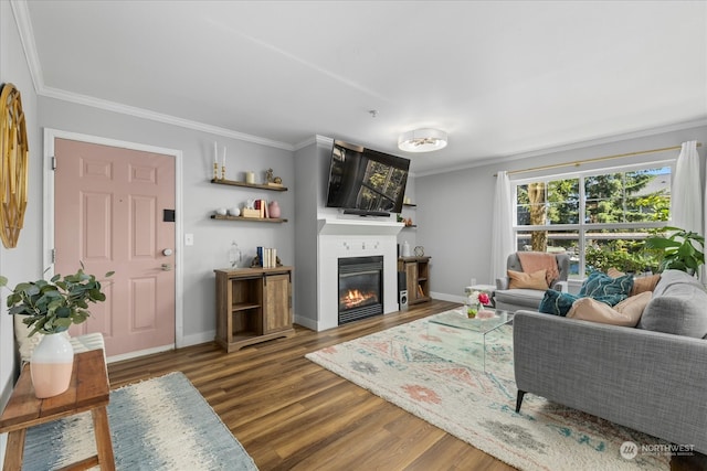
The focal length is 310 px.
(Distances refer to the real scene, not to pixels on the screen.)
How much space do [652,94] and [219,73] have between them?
145 inches

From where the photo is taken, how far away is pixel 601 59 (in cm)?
223

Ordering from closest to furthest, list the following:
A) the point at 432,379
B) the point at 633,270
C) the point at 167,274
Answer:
the point at 432,379 < the point at 167,274 < the point at 633,270

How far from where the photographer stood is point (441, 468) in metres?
1.58

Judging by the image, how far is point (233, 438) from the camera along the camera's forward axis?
5.90 ft

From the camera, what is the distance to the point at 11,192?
157cm

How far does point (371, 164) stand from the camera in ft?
13.6

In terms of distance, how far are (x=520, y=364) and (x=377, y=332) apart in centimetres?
197

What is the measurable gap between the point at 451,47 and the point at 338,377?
2591 mm

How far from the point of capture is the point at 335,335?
3688mm

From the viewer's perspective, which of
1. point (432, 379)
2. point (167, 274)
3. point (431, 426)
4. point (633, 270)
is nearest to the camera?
point (431, 426)

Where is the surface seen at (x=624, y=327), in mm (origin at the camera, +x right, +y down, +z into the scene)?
(1476, 499, 1714)

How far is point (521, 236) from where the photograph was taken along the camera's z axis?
16.0ft

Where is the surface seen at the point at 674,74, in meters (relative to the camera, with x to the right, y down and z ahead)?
(2.50, -1.25, 2.45)

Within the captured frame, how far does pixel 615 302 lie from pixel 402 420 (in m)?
1.83

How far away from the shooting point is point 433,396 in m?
2.24

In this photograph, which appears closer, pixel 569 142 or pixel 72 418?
pixel 72 418

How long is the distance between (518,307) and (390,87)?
2903 mm

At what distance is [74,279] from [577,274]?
5173 millimetres

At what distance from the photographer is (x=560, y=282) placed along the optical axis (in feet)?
12.6

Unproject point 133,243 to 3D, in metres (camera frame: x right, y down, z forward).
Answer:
(-2.13, 0.07, 3.04)

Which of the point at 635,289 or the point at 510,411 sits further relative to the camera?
the point at 635,289

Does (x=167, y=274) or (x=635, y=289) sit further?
(x=167, y=274)
